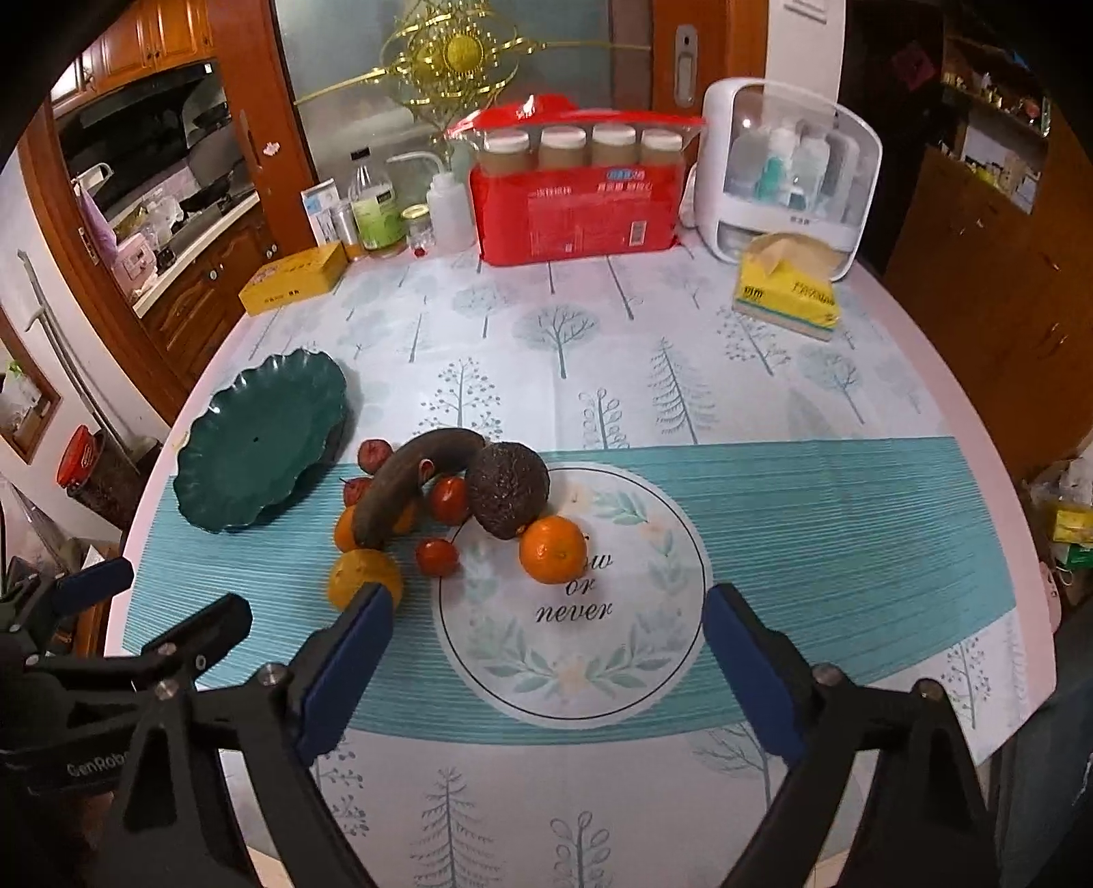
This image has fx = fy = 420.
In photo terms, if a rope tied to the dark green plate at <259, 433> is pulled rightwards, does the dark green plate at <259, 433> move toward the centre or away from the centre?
toward the centre
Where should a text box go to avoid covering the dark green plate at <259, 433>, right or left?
right
